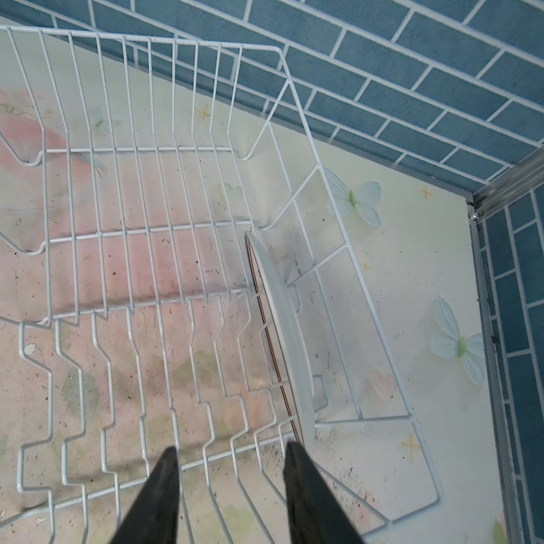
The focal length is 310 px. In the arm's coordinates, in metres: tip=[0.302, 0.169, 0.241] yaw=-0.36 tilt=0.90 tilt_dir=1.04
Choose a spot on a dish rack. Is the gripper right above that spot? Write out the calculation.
Dish rack: pixel (154, 180)
Where the gripper would land: (179, 439)
Gap right in the picture ≈ -0.049 m
Gap up in the picture ≈ 0.288 m
Picture right, in the arm's axes = (cos(yaw), sin(yaw)) = (cos(-0.36), sin(-0.36)) = (0.936, -0.352)
Picture up, in the arm's axes = (-sin(yaw), cos(yaw)) = (0.352, 0.936)
Move = gap right × picture right + gap up × picture up = -0.049 × (0.936, -0.352) + 0.288 × (0.352, 0.936) = (0.056, 0.287) m
Goal = tip + move = (0.302, 0.169) + (0.056, 0.287) = (0.358, 0.456) m
Length of the move = √(0.056² + 0.287²) = 0.292 m
Lined up (within 0.02 m)? 0.292 ≥ 0.02, so no
